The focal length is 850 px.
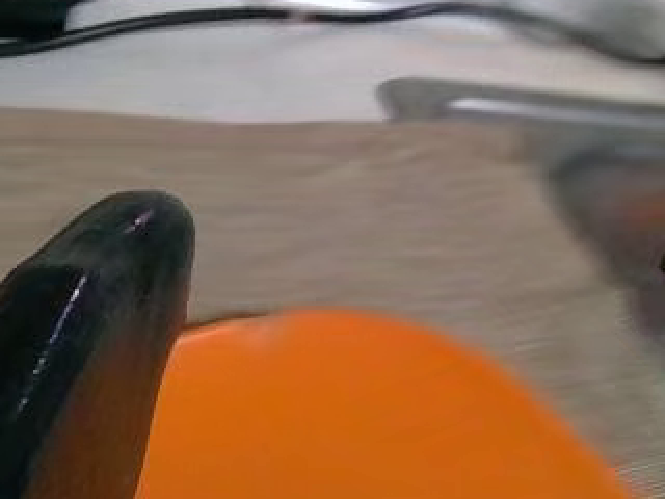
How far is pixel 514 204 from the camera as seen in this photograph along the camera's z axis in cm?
32.3

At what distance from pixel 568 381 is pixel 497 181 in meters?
0.099

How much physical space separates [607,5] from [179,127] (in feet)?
0.962

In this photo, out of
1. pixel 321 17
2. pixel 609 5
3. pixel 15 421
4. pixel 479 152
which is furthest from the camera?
pixel 609 5

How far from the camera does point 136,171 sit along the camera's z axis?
283mm

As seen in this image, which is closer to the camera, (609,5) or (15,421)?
(15,421)

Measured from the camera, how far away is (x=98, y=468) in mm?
74

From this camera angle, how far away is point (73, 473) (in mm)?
68

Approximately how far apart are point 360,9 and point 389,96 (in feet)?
0.245

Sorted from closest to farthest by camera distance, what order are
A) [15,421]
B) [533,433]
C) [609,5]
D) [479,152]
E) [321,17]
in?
[15,421] → [533,433] → [479,152] → [321,17] → [609,5]

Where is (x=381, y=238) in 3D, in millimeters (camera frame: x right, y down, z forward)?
(17, -4, 289)

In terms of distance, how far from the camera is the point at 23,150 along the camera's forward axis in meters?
0.277

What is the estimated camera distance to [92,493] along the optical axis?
0.239 ft

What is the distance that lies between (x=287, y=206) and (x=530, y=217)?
9.6 centimetres

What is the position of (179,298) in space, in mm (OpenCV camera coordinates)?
(-18, 6, 101)

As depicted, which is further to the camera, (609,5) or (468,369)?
(609,5)

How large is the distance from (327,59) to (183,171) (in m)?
0.129

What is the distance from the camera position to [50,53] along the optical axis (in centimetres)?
33.5

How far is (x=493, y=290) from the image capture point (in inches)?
11.16

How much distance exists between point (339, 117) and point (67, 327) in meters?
0.297

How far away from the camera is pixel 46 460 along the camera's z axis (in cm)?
6.3

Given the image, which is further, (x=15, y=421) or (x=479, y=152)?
(x=479, y=152)

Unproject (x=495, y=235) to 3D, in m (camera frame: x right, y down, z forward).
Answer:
(0.060, -0.005, 0.306)
